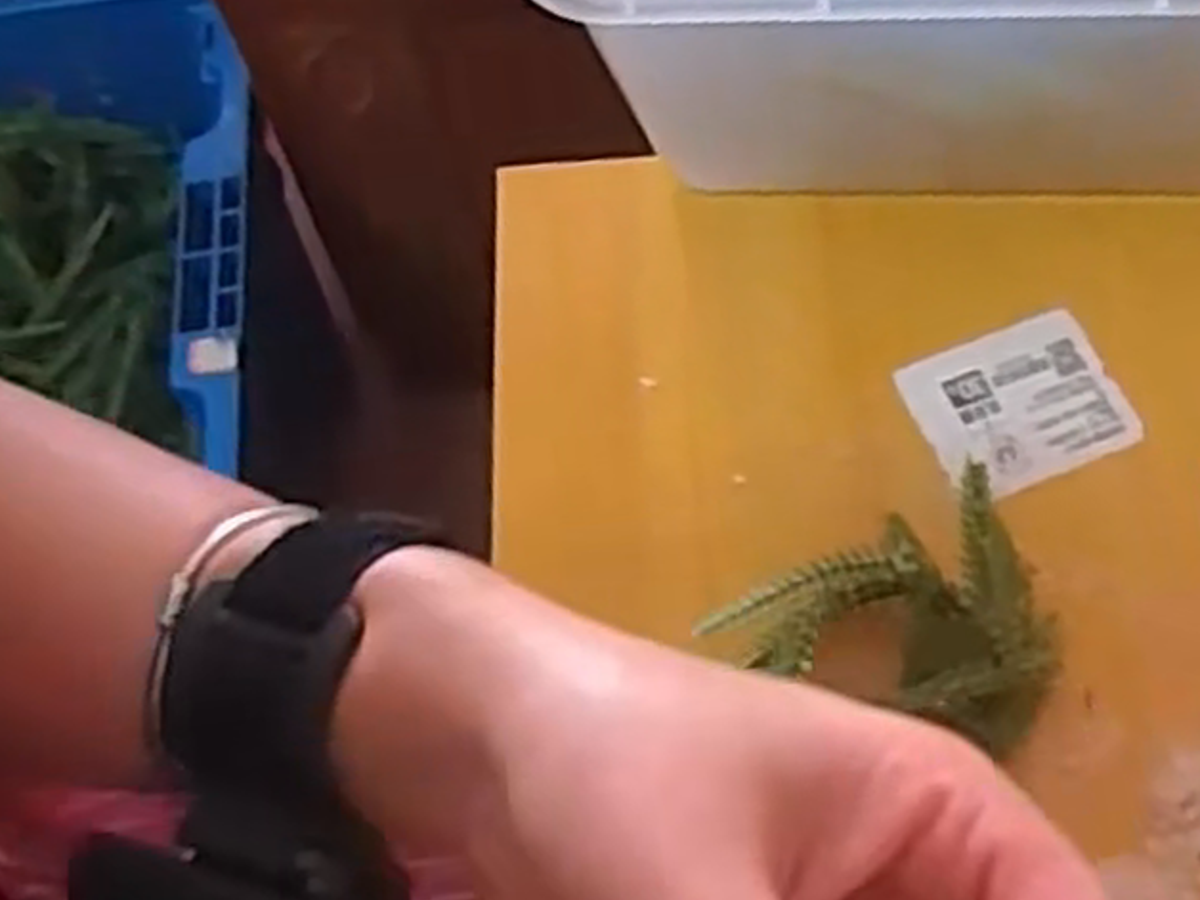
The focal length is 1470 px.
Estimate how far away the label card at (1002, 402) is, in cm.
42.6
